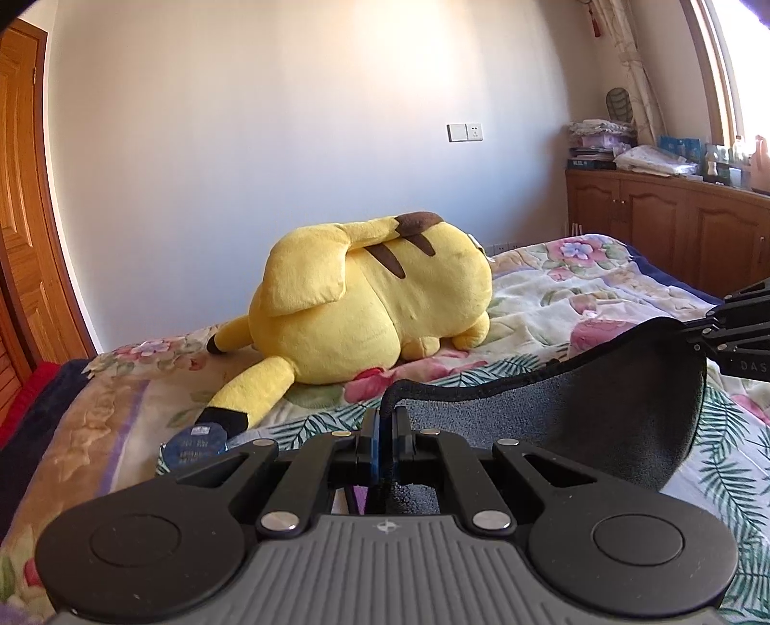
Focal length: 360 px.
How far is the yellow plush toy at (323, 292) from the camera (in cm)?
49.2
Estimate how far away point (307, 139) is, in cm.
123.4
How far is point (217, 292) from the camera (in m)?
1.37
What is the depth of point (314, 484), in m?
0.07
